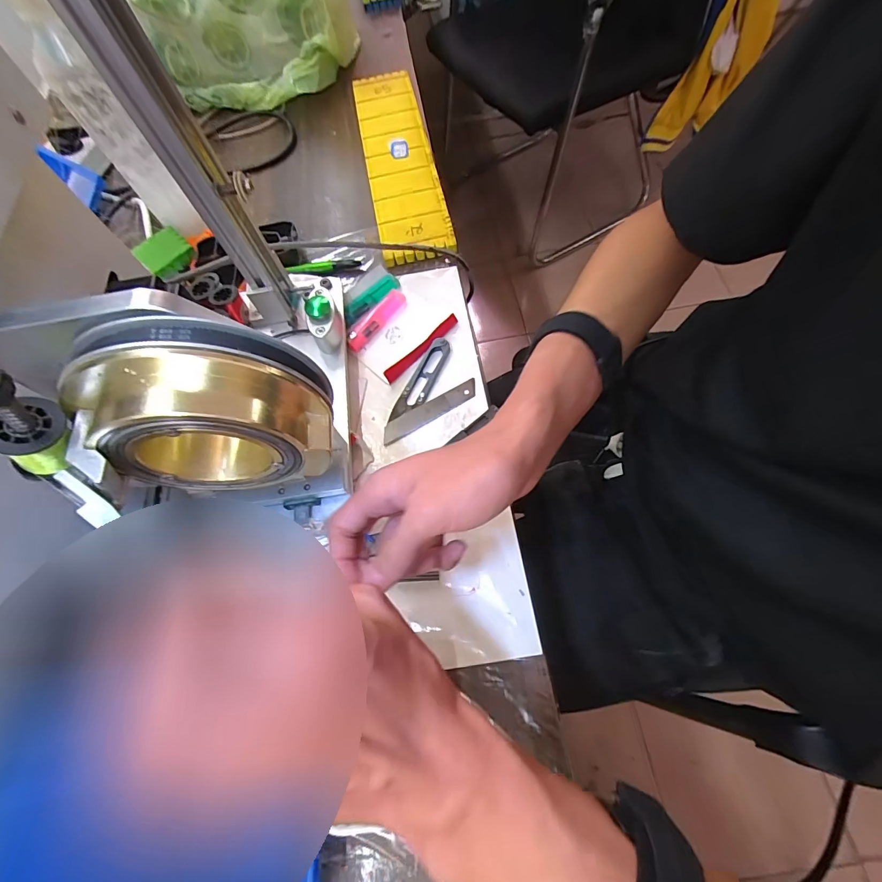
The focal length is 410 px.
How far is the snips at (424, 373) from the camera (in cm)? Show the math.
Edge pixels: (440, 338), (391, 421)
Physical size across the line of sight ≈ 9.1 cm
Apparent size = √((440 − 391)² + (421 − 338)²) = 96 px
Distance = focal length × physical size ÷ apparent size = 410 × 9.1 ÷ 96 = 38.9 cm
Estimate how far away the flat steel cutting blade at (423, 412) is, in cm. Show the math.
Edge pixels: (383, 433), (475, 385)
Physical size across the line of sight ≈ 9.5 cm
Apparent size = √((475 − 383)² + (433 − 385)²) = 104 px
Distance = focal length × physical size ÷ apparent size = 410 × 9.5 ÷ 104 = 37.5 cm
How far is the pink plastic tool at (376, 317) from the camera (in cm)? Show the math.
Edge pixels: (348, 346), (402, 293)
Physical size across the line of sight ≈ 7.7 cm
Apparent size = √((402 − 348)² + (346 − 293)²) = 76 px
Distance = focal length × physical size ÷ apparent size = 410 × 7.7 ÷ 76 = 41.5 cm
